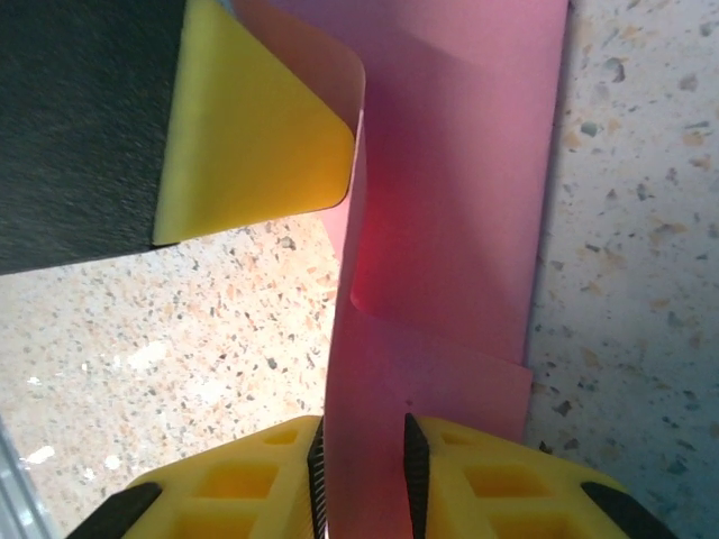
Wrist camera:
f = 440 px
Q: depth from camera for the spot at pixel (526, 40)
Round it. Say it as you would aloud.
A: Nine centimetres
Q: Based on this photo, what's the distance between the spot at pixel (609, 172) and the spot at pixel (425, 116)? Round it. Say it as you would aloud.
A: Four centimetres
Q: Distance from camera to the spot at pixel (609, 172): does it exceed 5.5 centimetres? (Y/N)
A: Y
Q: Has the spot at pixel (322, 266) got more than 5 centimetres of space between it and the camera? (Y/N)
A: Y
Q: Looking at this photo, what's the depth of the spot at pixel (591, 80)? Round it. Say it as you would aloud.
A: Eight centimetres
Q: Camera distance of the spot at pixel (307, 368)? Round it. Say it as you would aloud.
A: Twelve centimetres
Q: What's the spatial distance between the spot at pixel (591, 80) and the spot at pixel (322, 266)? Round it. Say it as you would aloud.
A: Seven centimetres
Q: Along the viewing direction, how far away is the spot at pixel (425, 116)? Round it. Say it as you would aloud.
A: Ten centimetres
